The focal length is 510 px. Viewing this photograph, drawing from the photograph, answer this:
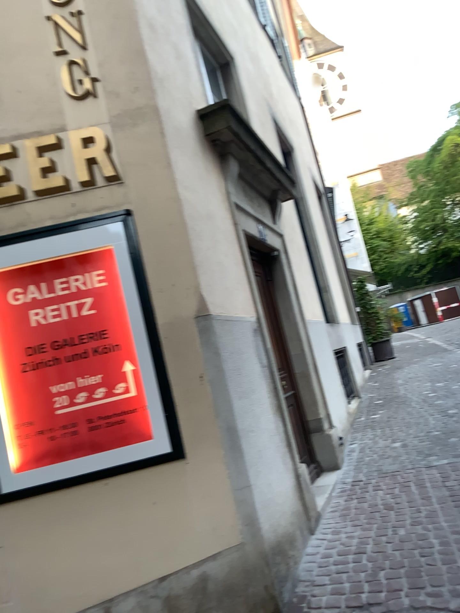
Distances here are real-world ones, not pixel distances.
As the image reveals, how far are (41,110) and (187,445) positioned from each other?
2.14 m

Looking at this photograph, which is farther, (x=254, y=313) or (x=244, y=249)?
(x=244, y=249)

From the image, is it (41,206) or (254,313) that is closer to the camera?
(41,206)

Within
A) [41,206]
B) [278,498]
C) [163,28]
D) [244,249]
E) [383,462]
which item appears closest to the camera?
[41,206]

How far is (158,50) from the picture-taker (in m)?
3.40

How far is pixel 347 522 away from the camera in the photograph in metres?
3.73

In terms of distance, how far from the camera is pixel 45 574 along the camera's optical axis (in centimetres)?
271

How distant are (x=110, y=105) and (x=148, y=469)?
2129 mm

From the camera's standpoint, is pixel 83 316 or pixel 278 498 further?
pixel 278 498

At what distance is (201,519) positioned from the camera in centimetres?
278

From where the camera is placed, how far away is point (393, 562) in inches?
119

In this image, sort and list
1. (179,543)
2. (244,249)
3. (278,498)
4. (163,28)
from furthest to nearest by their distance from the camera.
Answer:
1. (244,249)
2. (163,28)
3. (278,498)
4. (179,543)

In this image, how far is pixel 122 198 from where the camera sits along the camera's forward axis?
3.00 m

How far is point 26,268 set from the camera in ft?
9.84

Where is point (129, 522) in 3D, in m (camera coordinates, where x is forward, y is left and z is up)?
(2.76, 0.55, -1.17)

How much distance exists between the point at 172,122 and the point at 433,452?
3.70m

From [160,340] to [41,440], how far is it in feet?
2.89

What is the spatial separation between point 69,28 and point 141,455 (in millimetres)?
2558

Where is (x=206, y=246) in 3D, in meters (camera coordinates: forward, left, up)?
(3.35, 0.16, 0.38)

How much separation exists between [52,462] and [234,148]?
2756 millimetres

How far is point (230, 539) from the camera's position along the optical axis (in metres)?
2.77

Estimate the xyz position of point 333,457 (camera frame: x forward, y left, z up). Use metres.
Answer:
(4.87, -0.97, -1.46)

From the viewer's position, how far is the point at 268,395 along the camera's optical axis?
3.69 meters
